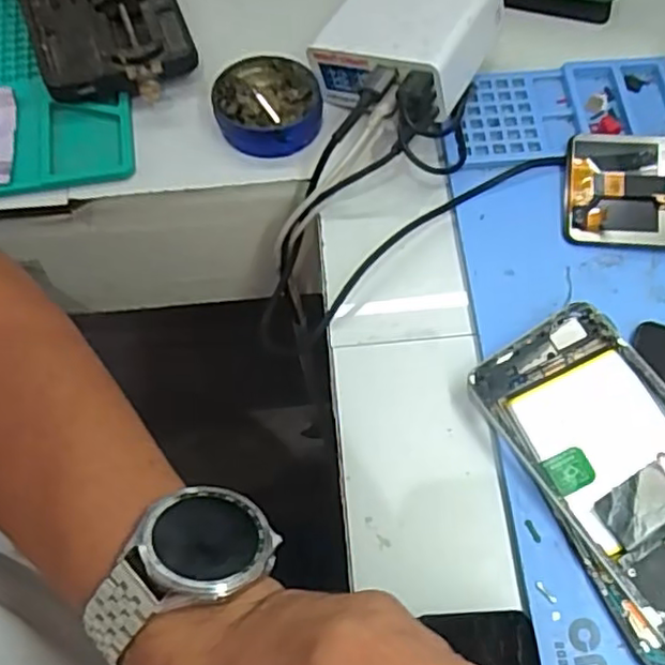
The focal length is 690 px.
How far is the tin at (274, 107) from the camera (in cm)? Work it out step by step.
Edges: (212, 107), (323, 107)
Physical size ≈ 6.6 cm
Size in pixels = 323 − 212 = 111 px
Distance from the camera = focal length × physical size / size in pixels = 690 × 6.6 / 111 = 41.0 cm
